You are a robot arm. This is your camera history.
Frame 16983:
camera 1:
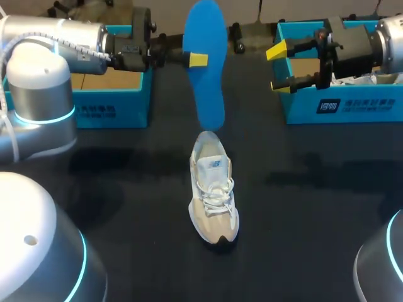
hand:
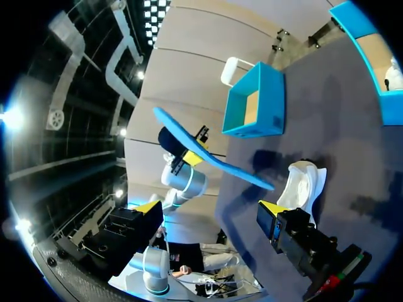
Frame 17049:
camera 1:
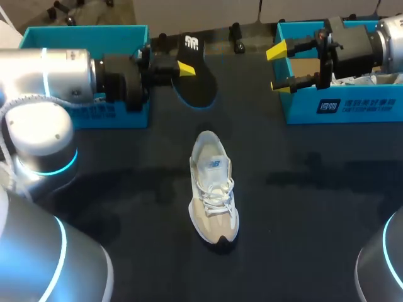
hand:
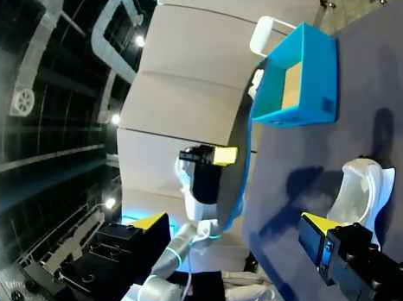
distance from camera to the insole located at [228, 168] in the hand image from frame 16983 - 20.9 cm
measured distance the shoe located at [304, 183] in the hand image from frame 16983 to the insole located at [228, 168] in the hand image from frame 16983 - 27.4 cm
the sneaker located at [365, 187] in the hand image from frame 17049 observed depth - 25.4 cm
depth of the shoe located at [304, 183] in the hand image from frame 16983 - 31.1 cm
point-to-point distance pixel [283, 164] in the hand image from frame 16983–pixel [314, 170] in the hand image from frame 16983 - 18.9 cm
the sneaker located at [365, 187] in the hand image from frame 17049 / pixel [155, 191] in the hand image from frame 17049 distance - 209.1 cm
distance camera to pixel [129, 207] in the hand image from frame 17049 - 208.0 cm
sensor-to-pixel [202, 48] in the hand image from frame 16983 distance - 149.5 cm
